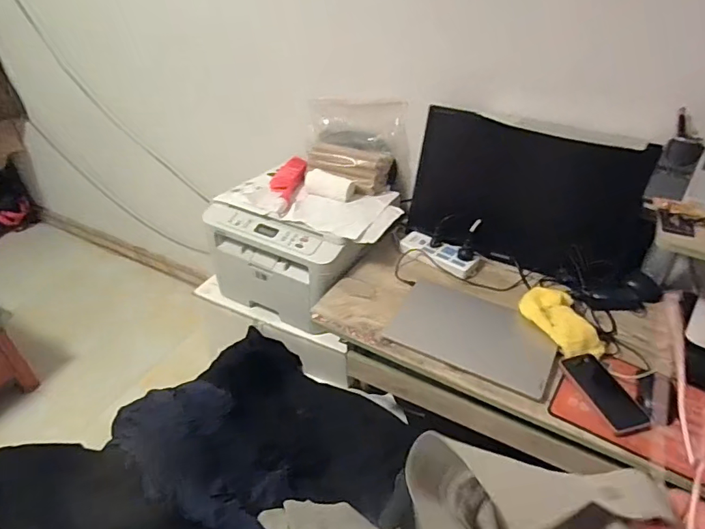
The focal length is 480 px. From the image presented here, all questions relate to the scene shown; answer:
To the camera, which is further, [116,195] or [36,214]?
[36,214]

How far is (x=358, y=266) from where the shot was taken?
1.14 m

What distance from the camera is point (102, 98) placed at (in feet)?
5.24

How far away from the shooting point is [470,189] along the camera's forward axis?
1102 mm

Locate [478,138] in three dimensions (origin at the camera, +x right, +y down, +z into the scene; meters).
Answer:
(0.279, -0.279, 1.063)

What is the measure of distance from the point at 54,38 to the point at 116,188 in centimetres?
53.7

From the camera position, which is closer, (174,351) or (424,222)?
(424,222)

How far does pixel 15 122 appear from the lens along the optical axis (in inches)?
72.54

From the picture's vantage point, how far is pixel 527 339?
94.9cm

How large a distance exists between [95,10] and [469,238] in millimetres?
1343

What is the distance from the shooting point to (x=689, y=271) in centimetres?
102.4

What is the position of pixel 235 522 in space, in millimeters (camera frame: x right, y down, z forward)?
(-190, 421, 782)

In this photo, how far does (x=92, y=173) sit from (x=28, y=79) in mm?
366

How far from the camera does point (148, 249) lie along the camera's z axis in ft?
6.53

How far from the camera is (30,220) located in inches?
85.86

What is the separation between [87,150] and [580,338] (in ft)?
5.74

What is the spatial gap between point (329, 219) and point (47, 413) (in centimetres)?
122.9

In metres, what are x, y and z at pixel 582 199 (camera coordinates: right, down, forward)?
(0.510, -0.143, 1.064)

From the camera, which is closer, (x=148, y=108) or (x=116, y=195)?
(x=148, y=108)

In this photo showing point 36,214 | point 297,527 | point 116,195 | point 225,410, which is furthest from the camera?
point 36,214

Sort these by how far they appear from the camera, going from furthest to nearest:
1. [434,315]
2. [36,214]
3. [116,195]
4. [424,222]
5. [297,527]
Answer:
[36,214]
[116,195]
[424,222]
[434,315]
[297,527]

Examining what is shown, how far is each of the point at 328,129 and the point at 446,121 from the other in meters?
0.37

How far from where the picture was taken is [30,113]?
5.869 ft
